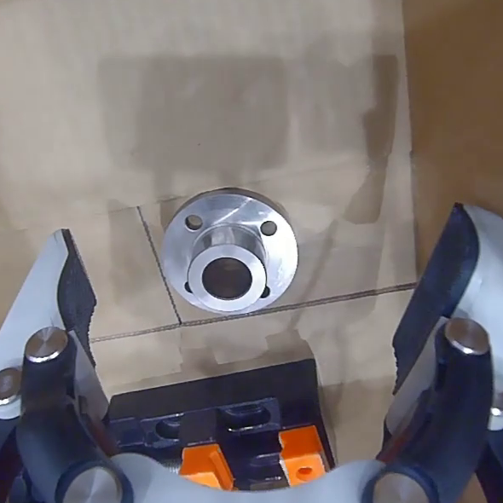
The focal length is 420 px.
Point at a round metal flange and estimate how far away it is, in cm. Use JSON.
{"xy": [229, 245], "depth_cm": 16.2}
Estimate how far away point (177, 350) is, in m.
0.202
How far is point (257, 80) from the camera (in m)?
0.149
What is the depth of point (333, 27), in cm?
14.1
